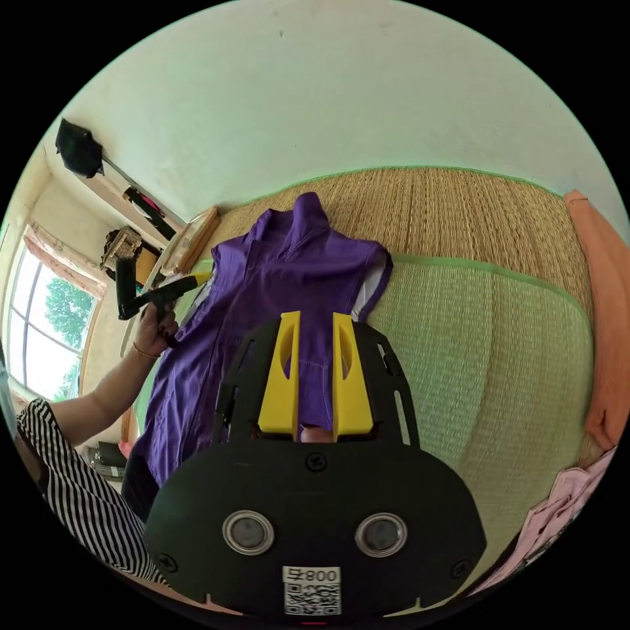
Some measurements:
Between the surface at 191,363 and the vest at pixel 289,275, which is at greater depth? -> the surface at 191,363
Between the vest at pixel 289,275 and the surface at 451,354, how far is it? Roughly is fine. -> approximately 26 cm
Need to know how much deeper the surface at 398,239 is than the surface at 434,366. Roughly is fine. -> approximately 8 cm
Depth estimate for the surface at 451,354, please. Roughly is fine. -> approximately 17 cm
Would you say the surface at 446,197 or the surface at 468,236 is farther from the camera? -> the surface at 446,197
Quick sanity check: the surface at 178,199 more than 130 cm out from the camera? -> no
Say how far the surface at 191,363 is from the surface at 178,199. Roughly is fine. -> approximately 91 cm
